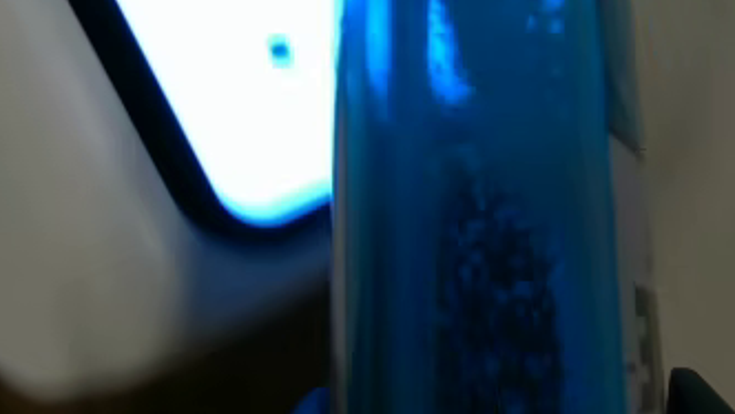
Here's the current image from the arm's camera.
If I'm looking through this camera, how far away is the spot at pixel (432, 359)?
2.7 in
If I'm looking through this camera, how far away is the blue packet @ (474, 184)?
2.7 in
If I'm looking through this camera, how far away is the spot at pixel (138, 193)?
4.6 in
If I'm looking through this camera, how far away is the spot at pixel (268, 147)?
4.9 in
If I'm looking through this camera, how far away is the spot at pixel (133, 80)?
4.6 in
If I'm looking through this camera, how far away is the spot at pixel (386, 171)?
2.8 in
